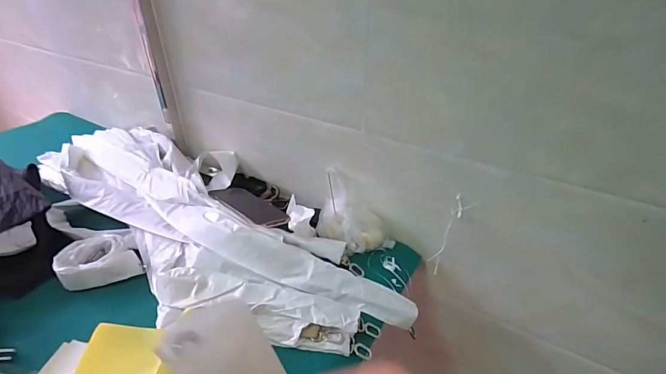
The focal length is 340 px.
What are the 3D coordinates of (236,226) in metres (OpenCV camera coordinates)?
(-0.155, 0.063, 0.551)

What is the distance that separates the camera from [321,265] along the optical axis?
0.55 m

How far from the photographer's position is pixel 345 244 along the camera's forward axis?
0.59 m

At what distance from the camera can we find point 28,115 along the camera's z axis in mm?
1280

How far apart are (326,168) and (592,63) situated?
0.41m

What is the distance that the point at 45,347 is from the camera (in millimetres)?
473

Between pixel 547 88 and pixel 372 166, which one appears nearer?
pixel 547 88

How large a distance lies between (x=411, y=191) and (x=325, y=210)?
0.511 feet

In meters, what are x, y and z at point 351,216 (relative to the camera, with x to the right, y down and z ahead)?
(0.032, 0.052, 0.606)

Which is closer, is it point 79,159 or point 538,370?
point 538,370

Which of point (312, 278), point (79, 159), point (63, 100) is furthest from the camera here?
point (63, 100)

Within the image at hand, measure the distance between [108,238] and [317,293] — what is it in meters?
0.37

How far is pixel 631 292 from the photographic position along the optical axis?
1.797 ft

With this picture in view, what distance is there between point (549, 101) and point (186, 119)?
0.74 m

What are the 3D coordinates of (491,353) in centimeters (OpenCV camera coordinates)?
(39.7, 41.6, 85.8)

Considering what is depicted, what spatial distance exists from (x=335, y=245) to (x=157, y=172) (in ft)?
1.30

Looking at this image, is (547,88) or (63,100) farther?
(63,100)

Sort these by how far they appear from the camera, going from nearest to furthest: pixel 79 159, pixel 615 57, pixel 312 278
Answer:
pixel 615 57 < pixel 312 278 < pixel 79 159

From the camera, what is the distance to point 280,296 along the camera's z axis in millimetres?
495

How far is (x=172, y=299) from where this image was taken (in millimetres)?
490

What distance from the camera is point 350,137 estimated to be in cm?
59.7

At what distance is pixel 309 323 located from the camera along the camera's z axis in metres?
0.47

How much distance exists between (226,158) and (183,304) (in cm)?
34.8
